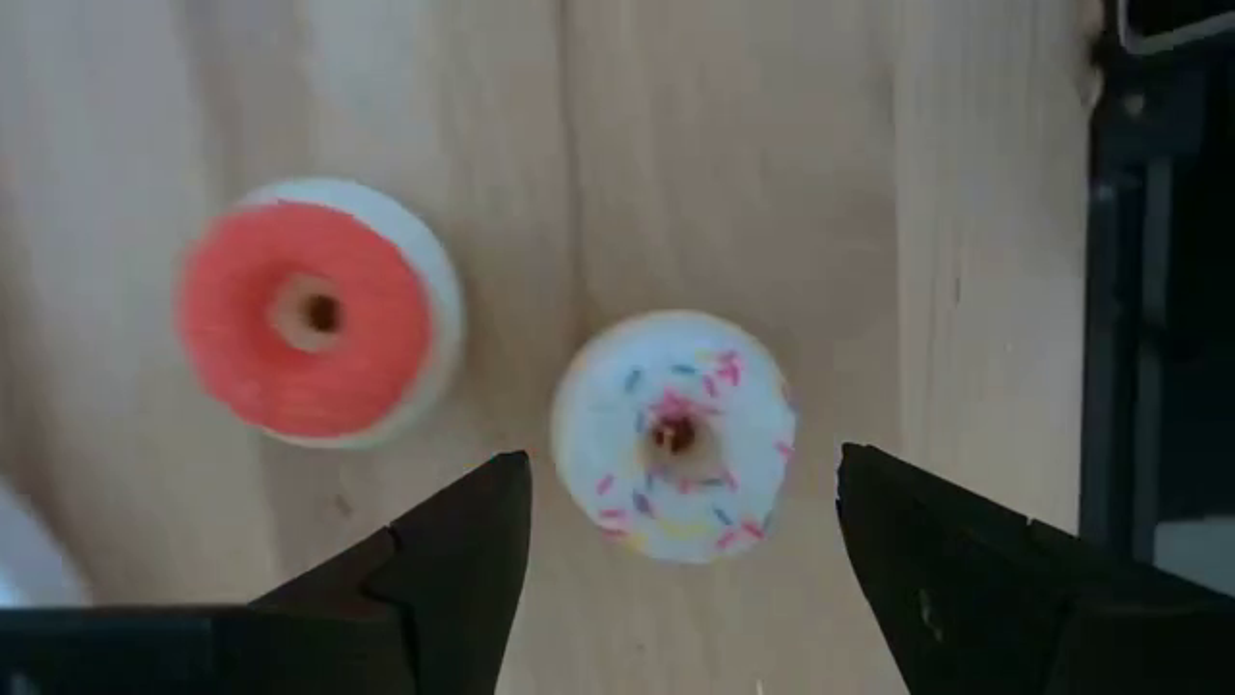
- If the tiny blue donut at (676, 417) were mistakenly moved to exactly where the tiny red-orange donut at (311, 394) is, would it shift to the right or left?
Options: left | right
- left
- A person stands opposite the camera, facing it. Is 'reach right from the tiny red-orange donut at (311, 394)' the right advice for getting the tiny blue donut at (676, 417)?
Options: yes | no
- no
